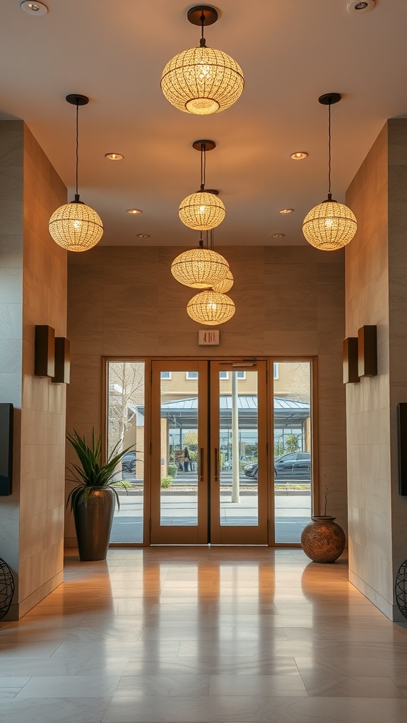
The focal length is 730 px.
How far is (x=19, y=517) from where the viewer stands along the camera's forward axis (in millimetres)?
5430

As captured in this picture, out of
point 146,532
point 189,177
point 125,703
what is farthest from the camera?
point 146,532

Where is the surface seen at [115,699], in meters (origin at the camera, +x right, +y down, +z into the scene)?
(-0.46, 1.76, 3.78)

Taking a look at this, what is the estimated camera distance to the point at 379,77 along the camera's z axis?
5035 mm

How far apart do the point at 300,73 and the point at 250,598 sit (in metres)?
4.17

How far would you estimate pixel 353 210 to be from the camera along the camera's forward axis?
6973 mm

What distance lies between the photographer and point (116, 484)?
9242 mm

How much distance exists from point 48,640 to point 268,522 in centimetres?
473

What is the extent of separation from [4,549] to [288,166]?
13.7 feet

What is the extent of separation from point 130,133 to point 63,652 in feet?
13.0

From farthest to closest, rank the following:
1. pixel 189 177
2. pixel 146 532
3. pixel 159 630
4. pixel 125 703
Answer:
pixel 146 532, pixel 189 177, pixel 159 630, pixel 125 703

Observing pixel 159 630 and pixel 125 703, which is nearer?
pixel 125 703

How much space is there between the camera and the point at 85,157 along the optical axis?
649 cm

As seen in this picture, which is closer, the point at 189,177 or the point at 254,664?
the point at 254,664

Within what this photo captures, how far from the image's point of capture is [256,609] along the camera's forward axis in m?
5.74

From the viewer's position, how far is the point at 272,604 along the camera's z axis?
19.4 ft

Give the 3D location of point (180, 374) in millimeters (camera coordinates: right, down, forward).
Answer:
(-299, 170, 9453)

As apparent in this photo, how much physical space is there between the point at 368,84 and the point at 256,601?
13.6 feet

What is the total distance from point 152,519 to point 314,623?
164 inches

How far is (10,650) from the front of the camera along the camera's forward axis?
15.2 feet

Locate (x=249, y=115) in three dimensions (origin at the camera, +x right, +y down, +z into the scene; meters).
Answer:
(0.35, -1.92, 5.65)

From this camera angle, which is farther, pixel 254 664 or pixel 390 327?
pixel 390 327

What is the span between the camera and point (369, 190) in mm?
6316
